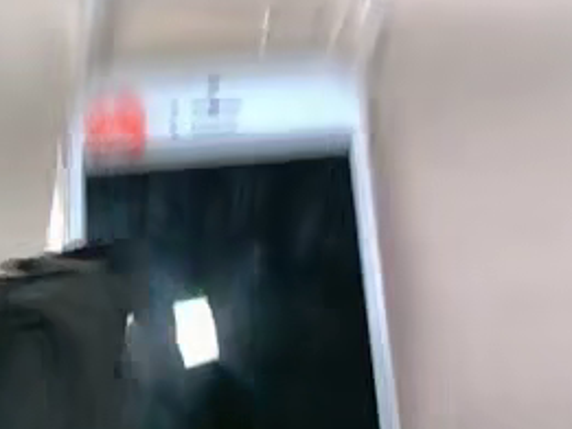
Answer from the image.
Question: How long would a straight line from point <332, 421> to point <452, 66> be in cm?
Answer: 8.0 cm.

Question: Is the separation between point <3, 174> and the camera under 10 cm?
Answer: No.

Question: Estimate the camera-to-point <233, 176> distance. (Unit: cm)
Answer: 16.1 cm.

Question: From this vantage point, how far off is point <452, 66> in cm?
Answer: 18.2 cm.

